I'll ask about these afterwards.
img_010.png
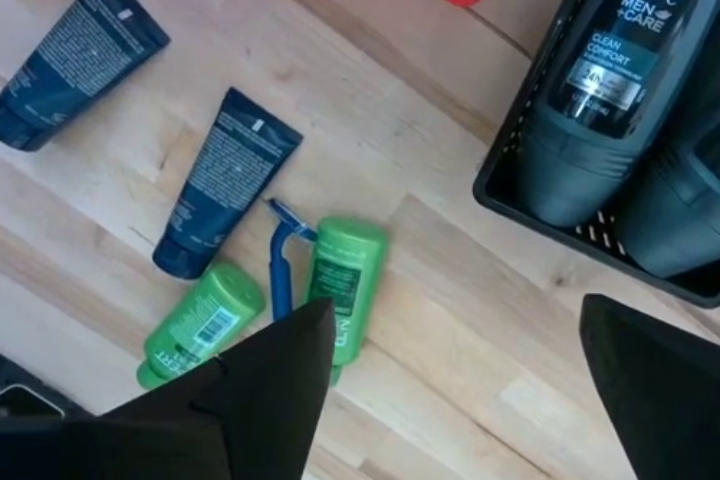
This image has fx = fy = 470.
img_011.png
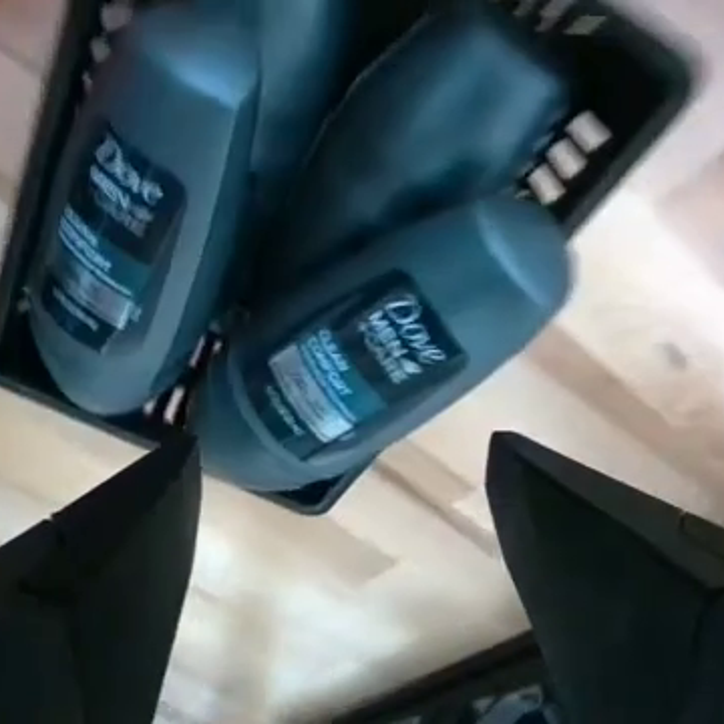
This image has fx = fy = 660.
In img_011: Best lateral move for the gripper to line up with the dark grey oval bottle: left.
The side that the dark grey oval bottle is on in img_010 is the right.
